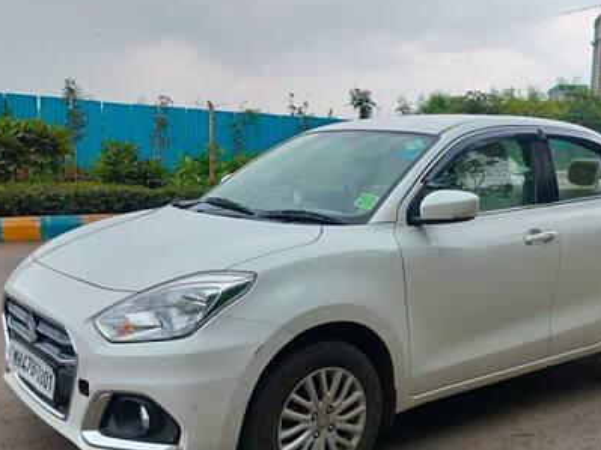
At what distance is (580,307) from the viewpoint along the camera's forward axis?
3990 mm

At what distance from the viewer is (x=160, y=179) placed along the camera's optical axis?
47.2ft

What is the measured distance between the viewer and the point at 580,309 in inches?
157

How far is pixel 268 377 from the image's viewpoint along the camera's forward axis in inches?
109

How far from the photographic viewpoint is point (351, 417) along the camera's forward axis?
302 cm

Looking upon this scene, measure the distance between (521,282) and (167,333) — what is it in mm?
1842

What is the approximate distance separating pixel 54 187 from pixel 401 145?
915 centimetres

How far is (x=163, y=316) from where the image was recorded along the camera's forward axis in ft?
8.77

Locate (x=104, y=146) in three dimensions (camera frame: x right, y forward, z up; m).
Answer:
(-3.78, 14.76, 1.51)

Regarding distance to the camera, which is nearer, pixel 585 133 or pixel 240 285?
pixel 240 285

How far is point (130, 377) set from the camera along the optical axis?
2603 millimetres

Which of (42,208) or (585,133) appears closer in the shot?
(585,133)

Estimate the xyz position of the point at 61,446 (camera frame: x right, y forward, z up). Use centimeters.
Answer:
(-108, 341, -100)

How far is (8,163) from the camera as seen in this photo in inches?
496

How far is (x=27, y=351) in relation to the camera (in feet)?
10.1

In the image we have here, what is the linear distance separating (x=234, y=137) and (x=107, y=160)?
4.40 m

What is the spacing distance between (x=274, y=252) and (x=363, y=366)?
597mm

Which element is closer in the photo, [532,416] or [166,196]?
[532,416]

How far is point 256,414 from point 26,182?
11.2m

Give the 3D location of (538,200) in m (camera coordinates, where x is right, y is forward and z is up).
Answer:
(1.23, 3.88, 0.12)

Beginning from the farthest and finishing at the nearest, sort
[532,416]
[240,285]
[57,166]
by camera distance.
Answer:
[57,166] → [532,416] → [240,285]

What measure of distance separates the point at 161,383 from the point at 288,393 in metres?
0.49

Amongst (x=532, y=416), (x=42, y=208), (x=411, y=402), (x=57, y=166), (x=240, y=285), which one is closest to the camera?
(x=240, y=285)
